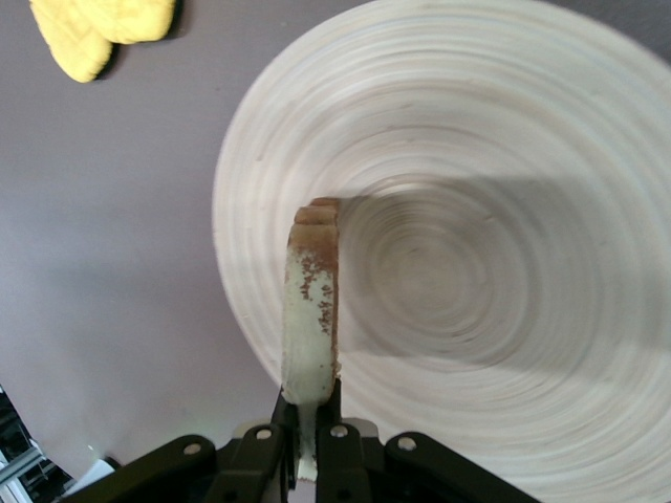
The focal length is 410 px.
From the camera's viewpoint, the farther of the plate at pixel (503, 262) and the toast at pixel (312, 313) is the plate.
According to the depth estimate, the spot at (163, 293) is 456 mm from the camera.
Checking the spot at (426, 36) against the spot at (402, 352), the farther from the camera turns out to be the spot at (402, 352).
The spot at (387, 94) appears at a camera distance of 206 mm.
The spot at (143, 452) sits 705 mm from the camera.
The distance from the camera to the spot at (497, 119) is 185 mm.
